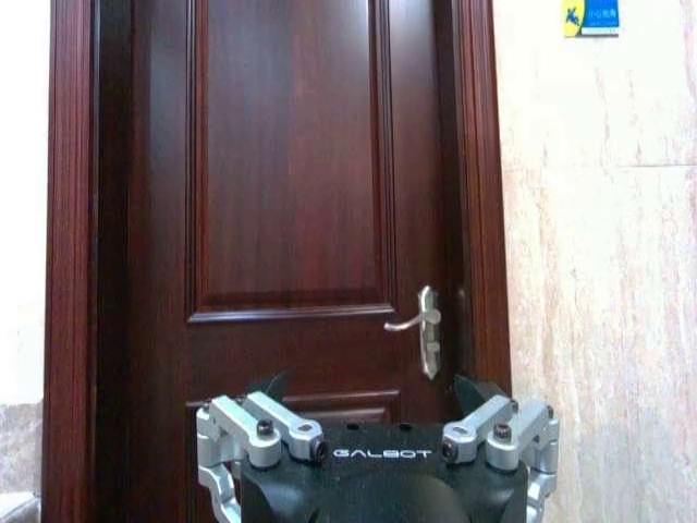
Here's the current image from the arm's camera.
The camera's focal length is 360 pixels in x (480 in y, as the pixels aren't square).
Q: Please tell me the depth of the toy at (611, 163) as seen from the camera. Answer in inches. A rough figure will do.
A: Not in frame
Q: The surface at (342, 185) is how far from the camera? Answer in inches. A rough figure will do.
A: 31 inches
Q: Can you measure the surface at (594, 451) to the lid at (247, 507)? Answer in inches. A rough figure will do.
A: Not visible
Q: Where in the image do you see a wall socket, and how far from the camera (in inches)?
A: Not in view
